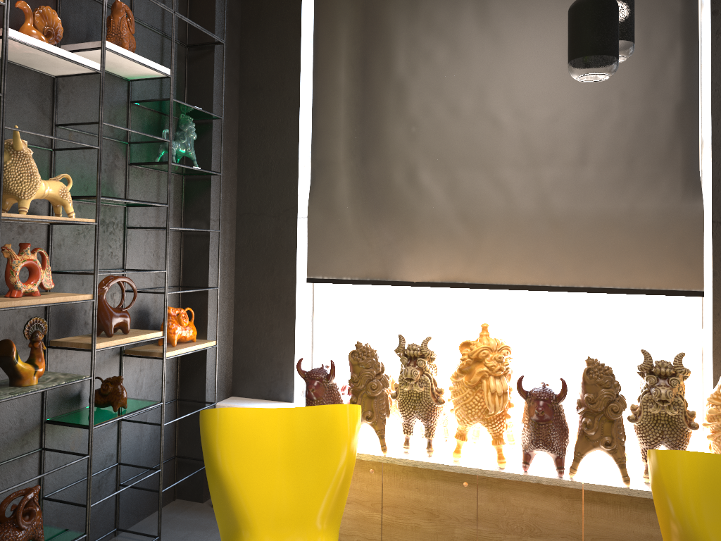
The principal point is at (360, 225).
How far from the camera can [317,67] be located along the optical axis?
3.88 meters

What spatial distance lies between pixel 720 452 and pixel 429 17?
2.63m

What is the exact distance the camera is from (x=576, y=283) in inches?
131

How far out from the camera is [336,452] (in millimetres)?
2430

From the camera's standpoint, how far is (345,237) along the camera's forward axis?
3760 mm

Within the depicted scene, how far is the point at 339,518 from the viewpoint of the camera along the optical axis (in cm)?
246

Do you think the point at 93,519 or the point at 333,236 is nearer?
the point at 93,519

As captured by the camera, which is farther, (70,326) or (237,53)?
(237,53)

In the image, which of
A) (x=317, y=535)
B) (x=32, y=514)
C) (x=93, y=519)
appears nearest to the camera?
(x=317, y=535)

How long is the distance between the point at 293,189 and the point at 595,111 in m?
1.80

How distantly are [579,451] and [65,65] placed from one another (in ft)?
9.12

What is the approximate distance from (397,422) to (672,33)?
252cm

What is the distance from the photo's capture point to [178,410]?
3.75m

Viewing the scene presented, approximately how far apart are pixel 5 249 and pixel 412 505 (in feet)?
6.93

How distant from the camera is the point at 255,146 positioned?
399cm

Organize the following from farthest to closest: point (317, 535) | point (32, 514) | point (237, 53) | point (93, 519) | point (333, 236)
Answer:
point (237, 53)
point (333, 236)
point (93, 519)
point (32, 514)
point (317, 535)

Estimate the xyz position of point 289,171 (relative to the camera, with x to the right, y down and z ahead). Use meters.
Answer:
(-0.44, -0.34, 3.91)

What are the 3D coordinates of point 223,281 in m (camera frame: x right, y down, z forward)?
(-0.85, 0.35, 3.88)

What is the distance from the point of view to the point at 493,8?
3534mm

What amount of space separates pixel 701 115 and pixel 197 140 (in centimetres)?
288

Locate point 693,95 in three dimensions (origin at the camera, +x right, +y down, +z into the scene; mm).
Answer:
(1712, -667, 3199)

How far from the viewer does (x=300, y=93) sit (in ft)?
12.8

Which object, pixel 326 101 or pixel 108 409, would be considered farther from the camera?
pixel 326 101
